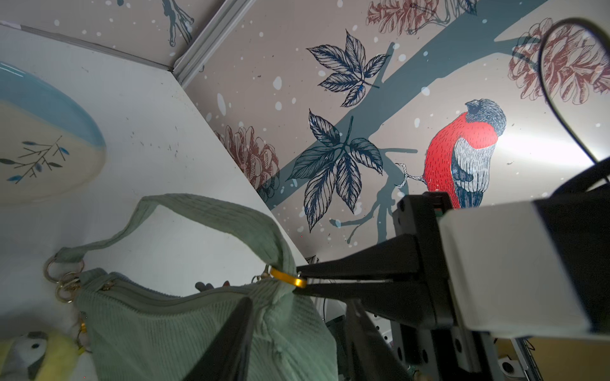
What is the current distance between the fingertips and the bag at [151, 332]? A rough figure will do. 15 centimetres away.
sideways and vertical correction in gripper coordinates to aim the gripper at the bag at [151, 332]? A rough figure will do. Go 12 centimetres to the left and 9 centimetres down.
